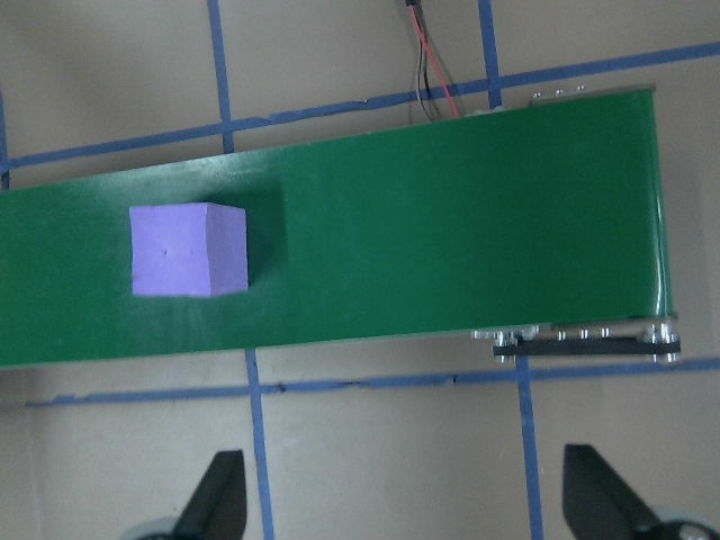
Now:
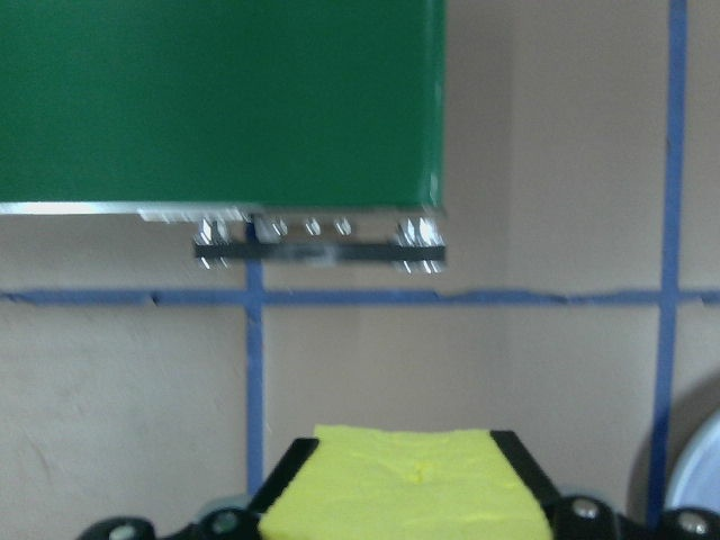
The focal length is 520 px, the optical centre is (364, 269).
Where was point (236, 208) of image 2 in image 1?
[534, 327]
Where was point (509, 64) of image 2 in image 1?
[699, 200]
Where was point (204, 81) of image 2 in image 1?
[513, 256]
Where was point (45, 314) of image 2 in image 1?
[381, 394]
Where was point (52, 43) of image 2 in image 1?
[419, 243]
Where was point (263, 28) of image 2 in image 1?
[548, 221]
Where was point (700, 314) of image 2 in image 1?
out of view
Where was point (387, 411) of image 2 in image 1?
[629, 452]
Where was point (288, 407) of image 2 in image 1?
[553, 452]
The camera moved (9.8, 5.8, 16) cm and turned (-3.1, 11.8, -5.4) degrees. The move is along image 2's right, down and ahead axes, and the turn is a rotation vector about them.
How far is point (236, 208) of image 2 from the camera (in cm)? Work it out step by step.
Same point in image 1: (534, 327)
Lens distortion: small
Without the rotation = (534, 327) rotated by (3.1, -11.8, 5.4) degrees = (416, 307)
Parallax in x = 416 - 236 = 180 px
Pixels from centre = 416 - 364 = 52 px
Depth = (focal length · move right - pixels from centre · move ahead) / parallax = (520 · 9.8 - 52 · 16) / 180 = (5096 - 832) / 180 = 4264 / 180 = 23.7 cm
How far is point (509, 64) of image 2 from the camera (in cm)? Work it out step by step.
Same point in image 1: (699, 200)
Lens distortion: small
Without the rotation = (699, 200) rotated by (3.1, -11.8, 5.4) degrees = (571, 204)
Parallax in y = 204 - 64 = 140 px
Pixels from centre = 204 - 269 = -65 px
Depth = (focal length · move down - pixels from centre · move ahead) / parallax = (520 · 5.8 - (-65) · 16) / 140 = (3016 - (-1040)) / 140 = 4056 / 140 = 29.0 cm
